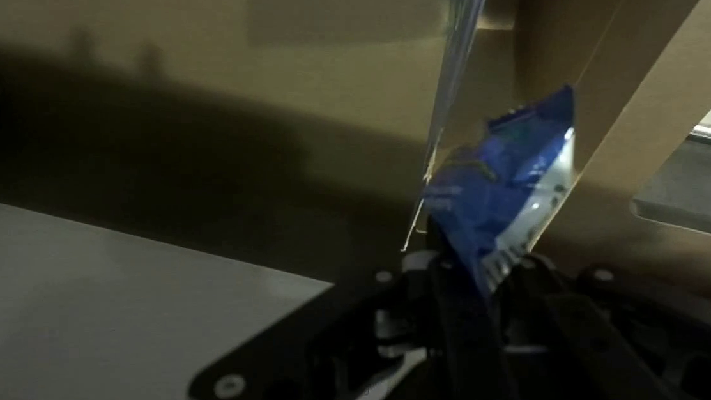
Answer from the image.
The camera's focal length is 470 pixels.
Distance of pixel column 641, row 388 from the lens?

72 millimeters

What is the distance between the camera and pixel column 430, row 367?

92 millimeters

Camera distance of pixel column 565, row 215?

582 millimeters

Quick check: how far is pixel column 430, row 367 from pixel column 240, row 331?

521 millimeters

